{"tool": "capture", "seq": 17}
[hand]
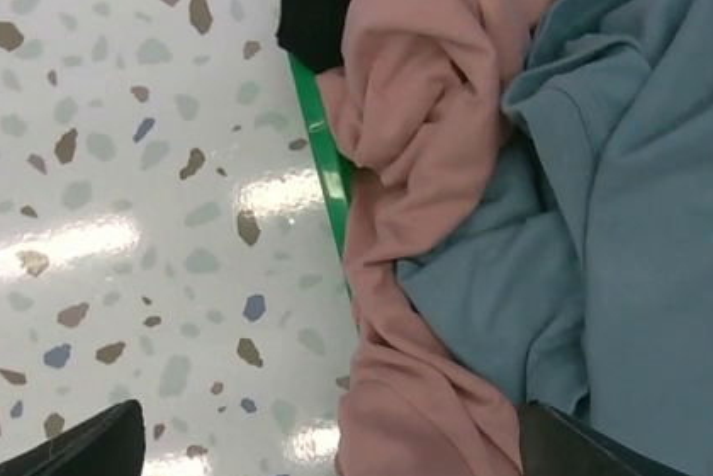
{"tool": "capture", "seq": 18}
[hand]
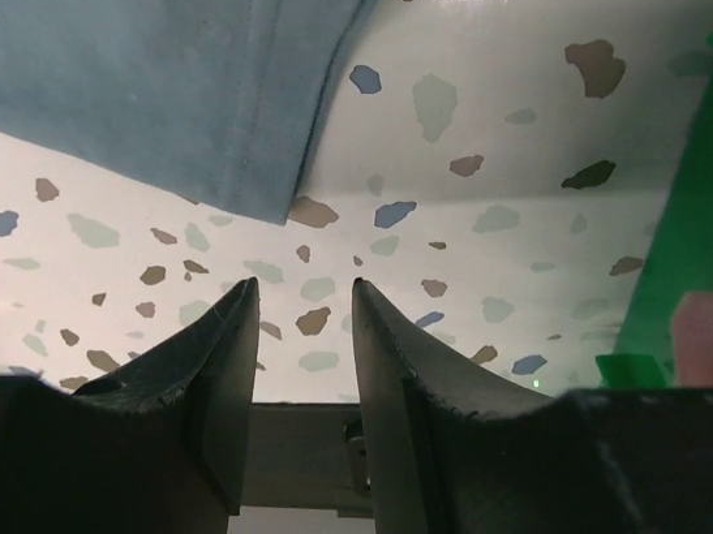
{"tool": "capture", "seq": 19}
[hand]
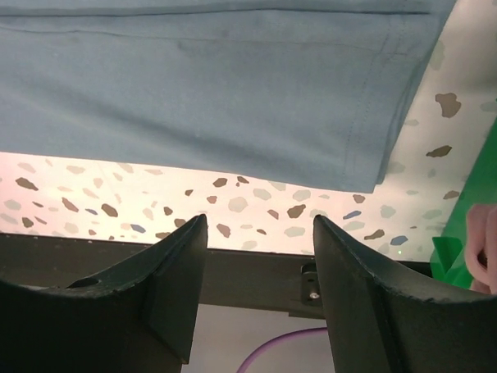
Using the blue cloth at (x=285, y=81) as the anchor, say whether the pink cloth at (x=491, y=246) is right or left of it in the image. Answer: right
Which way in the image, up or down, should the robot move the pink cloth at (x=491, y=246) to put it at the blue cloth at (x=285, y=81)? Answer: up
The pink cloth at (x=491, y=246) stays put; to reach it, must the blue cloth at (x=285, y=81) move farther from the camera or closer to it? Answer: closer
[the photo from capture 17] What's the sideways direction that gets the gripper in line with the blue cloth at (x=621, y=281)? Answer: right
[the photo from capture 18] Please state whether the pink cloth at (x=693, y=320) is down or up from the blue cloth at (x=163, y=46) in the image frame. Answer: down
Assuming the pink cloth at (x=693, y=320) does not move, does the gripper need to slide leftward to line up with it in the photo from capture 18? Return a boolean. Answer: false
